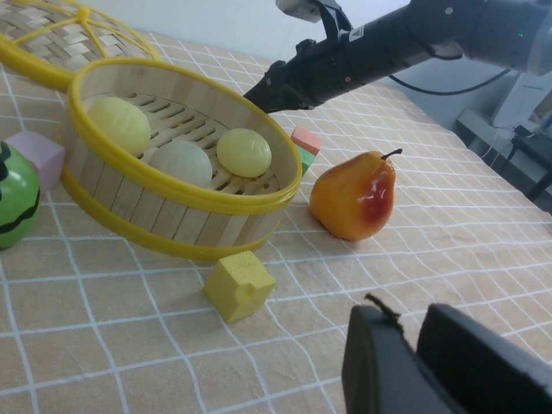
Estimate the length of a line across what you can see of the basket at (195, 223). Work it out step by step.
Real size ≈ 19.1 cm
Edges: (66, 114), (283, 209)
Size in pixels = √((283 − 66)² + (209 − 114)²) = 237 px
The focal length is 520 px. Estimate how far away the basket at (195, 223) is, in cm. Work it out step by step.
Distance = focal length × real size / size in pixels = 520 × 19.1 / 237 = 41.9 cm
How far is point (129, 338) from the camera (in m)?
0.33
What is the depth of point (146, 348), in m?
0.33
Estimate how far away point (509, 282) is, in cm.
61.6
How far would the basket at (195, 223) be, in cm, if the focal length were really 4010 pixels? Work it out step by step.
Distance = focal length × real size / size in pixels = 4010 × 19.1 / 237 = 323.2 cm
